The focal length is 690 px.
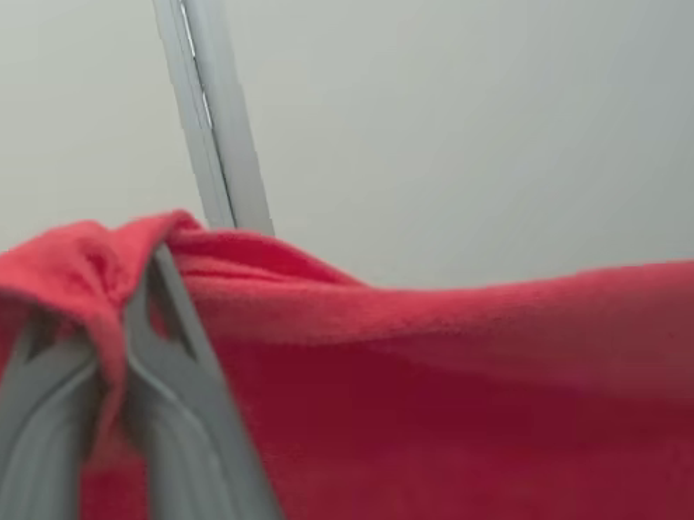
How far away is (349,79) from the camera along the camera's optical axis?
0.787m

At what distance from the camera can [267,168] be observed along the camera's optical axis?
2.439 feet

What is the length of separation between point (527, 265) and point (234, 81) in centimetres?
40.5

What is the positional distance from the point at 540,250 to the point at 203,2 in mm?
492

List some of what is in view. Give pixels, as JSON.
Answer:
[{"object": "shirt", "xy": [561, 400]}]

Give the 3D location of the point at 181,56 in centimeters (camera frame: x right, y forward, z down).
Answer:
(-16.0, 67.3, -20.5)

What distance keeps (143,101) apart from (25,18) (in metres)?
0.141

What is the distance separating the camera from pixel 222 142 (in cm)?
71.9

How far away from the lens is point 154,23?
2.171 ft

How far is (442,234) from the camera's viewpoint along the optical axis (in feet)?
2.800

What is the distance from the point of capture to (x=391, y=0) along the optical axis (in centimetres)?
80.5

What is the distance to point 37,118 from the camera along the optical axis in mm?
606

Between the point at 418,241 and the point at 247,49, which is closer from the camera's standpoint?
the point at 247,49

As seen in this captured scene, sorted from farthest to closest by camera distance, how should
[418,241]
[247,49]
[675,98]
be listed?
1. [675,98]
2. [418,241]
3. [247,49]

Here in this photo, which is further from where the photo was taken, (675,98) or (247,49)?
(675,98)

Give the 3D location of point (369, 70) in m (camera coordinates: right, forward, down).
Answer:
(0.024, 0.798, -0.210)

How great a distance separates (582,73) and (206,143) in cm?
48.2

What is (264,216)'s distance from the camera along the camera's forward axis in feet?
2.418
